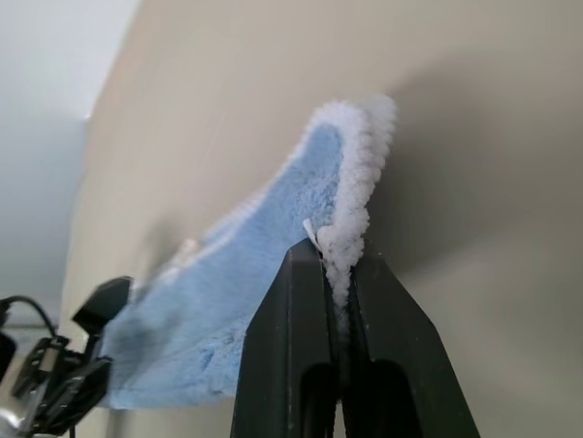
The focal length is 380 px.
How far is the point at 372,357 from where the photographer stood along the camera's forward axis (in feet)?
0.197

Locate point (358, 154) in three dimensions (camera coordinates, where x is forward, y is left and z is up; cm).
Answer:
(8.4, -1.5, 1.4)

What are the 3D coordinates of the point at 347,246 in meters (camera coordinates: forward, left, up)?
(0.076, -0.011, -0.005)

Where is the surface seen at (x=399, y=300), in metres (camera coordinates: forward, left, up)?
(0.068, -0.019, -0.014)

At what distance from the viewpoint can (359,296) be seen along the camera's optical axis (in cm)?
6.8

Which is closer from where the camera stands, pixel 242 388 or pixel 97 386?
pixel 242 388

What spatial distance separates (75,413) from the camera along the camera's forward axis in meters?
0.276

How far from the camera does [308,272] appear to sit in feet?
0.236

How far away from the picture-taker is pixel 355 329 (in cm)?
6.6

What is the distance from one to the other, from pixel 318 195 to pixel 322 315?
0.191 feet

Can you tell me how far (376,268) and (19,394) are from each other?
0.339 m

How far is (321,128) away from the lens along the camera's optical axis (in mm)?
108

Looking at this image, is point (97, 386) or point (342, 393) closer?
point (342, 393)

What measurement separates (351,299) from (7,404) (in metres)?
0.341

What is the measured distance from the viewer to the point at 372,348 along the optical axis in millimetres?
61

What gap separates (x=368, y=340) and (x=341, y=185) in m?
0.035

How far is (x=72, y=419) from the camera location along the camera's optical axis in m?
0.280

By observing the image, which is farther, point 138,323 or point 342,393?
point 138,323

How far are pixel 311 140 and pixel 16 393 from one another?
324 mm

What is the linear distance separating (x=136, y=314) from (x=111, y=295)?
0.121 feet

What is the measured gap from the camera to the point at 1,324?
309 mm
